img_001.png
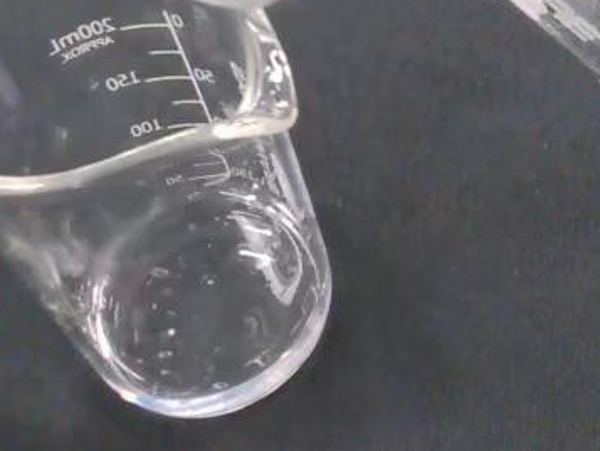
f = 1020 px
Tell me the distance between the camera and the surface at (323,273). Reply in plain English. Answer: The camera is 0.254 m from the surface at (323,273).
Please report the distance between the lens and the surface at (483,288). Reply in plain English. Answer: Looks like 0.254 m.
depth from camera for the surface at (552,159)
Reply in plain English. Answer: Estimated at 0.272 m.
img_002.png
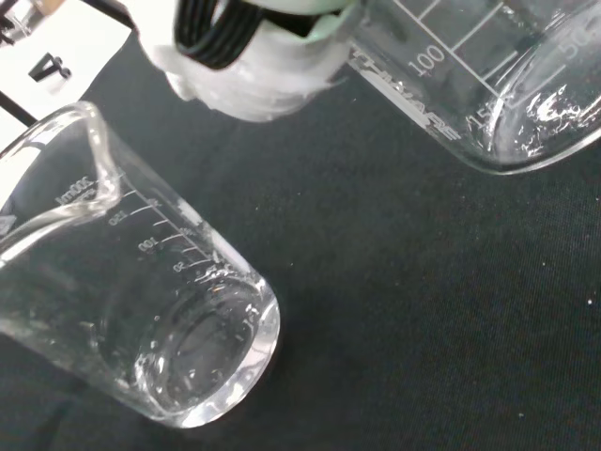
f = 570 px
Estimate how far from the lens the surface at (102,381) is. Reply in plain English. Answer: The depth is 0.183 m.
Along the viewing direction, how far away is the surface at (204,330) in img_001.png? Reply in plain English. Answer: Maybe 0.236 m.
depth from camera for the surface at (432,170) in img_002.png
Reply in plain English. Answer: It's roughly 0.225 m from the lens.
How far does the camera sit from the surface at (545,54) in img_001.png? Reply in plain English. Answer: 0.293 m, roughly.
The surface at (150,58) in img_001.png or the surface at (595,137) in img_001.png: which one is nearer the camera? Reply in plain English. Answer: The surface at (150,58) in img_001.png is closer.
